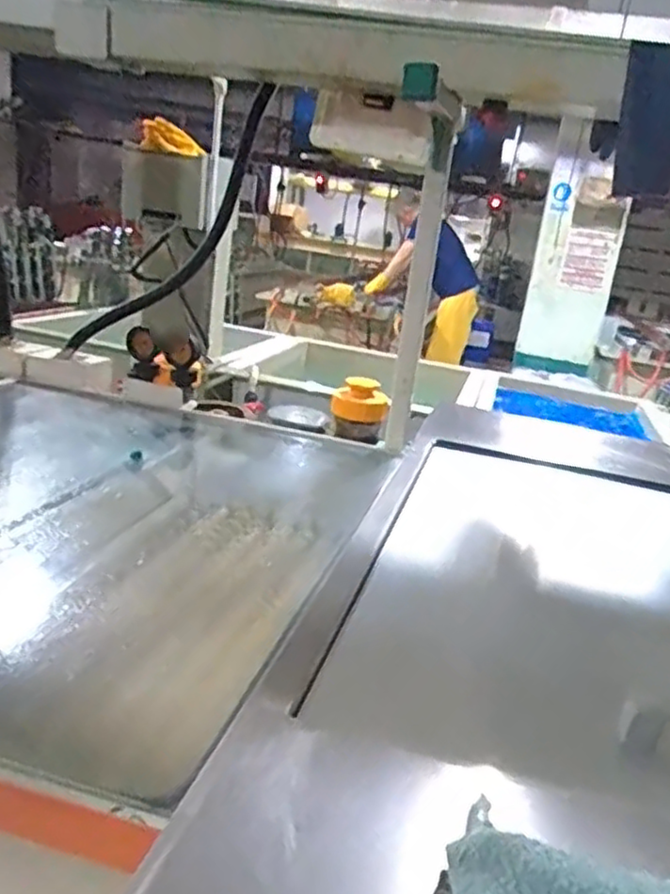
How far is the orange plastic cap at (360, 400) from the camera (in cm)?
166.9
